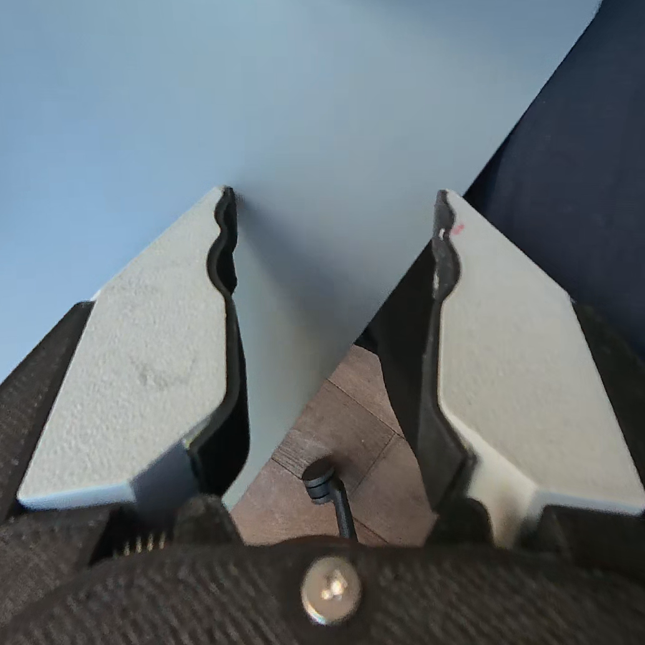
Q: For this photo, is the spot at column 249, row 471 or the spot at column 483, row 307 closer to the camera?
A: The spot at column 483, row 307 is in front.
Q: What's the depth to the spot at column 553, row 136? Roughly is fine.
A: Depth: 0.15 meters.
Q: Depth reading at the spot at column 144, row 206? Roughly is fine.
A: I'd say 0.15 meters.
Q: Estimate depth: the spot at column 67, row 350. Roughly is fine.
A: I'd say 0.08 meters.
Q: What's the z-distance of the spot at column 451, row 315 from the camera? Roughly is fine.
A: Roughly 0.09 meters.
Q: What's the depth to the spot at column 12, row 455? Roughly is fine.
A: I'd say 0.07 meters.
